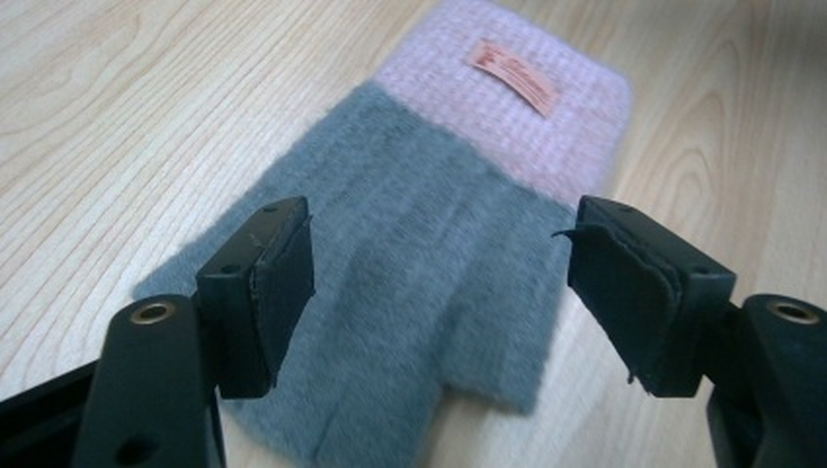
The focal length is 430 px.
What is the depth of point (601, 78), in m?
0.143
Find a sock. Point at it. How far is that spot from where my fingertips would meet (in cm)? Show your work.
Where the fingertips would meet: pixel (432, 215), depth ≈ 10.8 cm
Sock: pixel (408, 287), depth ≈ 13.1 cm
Ahead = object depth - fingertip depth = 13.1 - 10.8 = 2.3 cm
Right of the fingertips ≈ -0.6 cm
Down from the fingertips ≈ 2.1 cm
Distance = √(ahead² + right² + down²) = √(2.3² + (-0.6)² + 2.1²) = 3.2 cm
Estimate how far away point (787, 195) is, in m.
0.178
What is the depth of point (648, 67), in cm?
20.0
